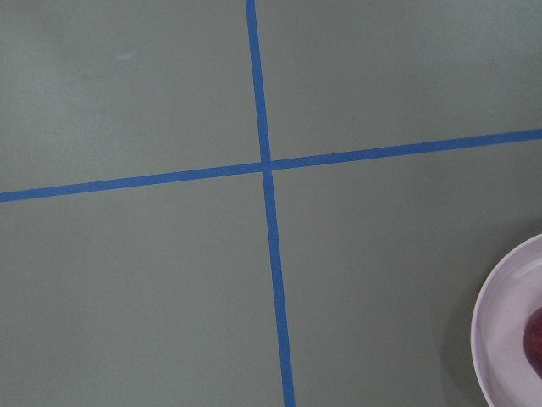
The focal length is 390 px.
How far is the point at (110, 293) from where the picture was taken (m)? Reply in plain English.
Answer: The point at (110, 293) appears at a camera distance of 0.389 m.
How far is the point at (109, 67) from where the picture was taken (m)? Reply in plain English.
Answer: The point at (109, 67) appears at a camera distance of 0.427 m.
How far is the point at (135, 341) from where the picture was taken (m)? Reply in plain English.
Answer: The point at (135, 341) appears at a camera distance of 0.380 m.
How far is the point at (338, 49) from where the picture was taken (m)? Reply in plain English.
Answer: The point at (338, 49) appears at a camera distance of 0.410 m.
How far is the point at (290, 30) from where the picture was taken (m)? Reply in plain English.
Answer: The point at (290, 30) appears at a camera distance of 0.417 m.
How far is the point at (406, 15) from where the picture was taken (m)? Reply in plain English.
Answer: The point at (406, 15) appears at a camera distance of 0.409 m.
